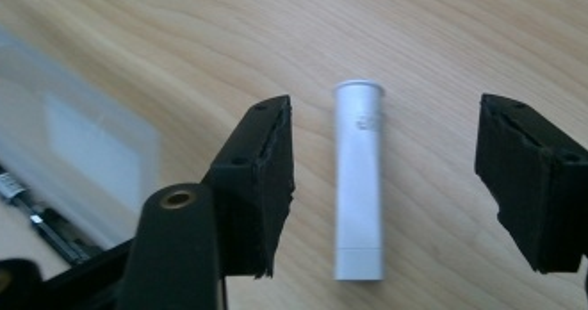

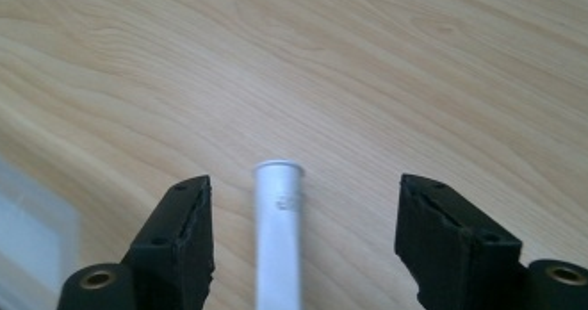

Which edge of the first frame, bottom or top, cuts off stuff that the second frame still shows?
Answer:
top
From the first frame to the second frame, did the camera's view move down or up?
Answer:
up
